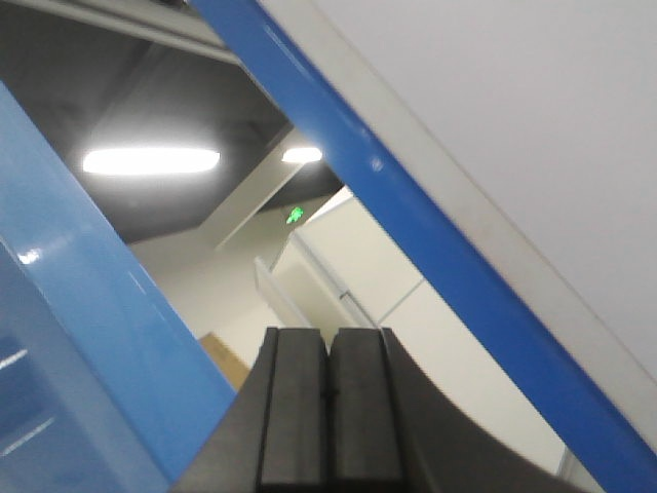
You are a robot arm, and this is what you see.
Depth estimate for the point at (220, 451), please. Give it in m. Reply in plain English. I'd estimate 0.07 m.
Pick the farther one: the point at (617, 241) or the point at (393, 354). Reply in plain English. I think the point at (617, 241).
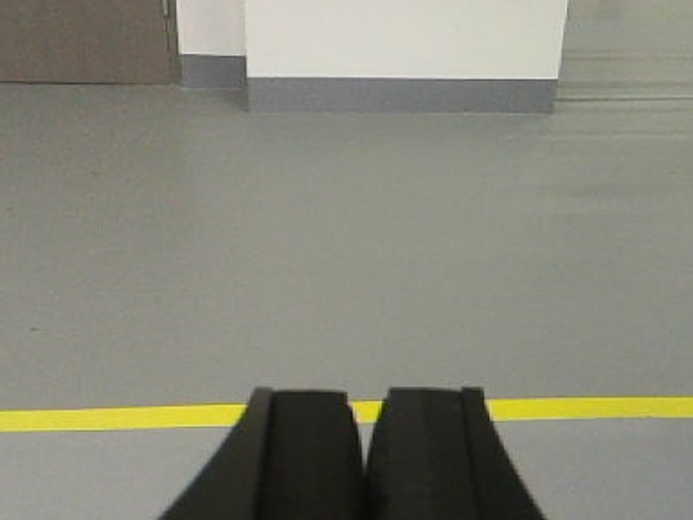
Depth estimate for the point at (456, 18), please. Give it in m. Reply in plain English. I'd estimate 2.65 m.
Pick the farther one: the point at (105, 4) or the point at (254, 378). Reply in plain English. I think the point at (105, 4).
